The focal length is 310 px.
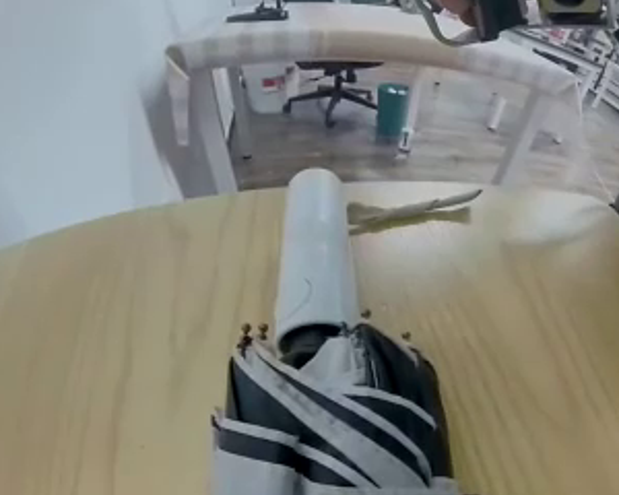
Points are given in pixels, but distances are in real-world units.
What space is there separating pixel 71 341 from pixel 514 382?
23.4cm

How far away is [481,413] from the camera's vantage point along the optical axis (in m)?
0.11

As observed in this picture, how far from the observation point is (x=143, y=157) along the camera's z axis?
702 millimetres

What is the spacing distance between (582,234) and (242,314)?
260 mm

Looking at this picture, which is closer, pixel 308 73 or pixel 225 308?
pixel 225 308

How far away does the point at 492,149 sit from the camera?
1803 mm

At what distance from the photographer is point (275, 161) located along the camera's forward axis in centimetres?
167.7

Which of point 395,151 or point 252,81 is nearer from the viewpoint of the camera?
point 395,151

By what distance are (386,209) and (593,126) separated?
3581 mm

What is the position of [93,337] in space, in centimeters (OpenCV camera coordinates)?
(-11.9, 4.1, 15.1)

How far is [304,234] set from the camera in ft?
0.46

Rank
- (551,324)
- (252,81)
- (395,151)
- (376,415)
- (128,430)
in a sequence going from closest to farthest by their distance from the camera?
(376,415) → (128,430) → (551,324) → (395,151) → (252,81)

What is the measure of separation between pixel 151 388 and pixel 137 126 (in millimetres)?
719

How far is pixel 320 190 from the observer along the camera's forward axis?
0.520 feet

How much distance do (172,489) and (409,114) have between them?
1.78 m

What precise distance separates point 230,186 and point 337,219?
32.72 inches

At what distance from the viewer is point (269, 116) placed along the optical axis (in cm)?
209.0

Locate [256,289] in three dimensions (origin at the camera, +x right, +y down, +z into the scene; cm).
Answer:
(-2.8, 2.2, 16.5)

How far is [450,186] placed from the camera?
9.29 inches

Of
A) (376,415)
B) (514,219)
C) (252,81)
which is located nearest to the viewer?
(376,415)

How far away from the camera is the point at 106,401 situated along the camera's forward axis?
124 mm

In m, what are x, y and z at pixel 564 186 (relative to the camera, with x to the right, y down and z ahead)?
(1.498, -0.470, 1.596)

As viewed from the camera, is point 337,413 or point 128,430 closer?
point 337,413
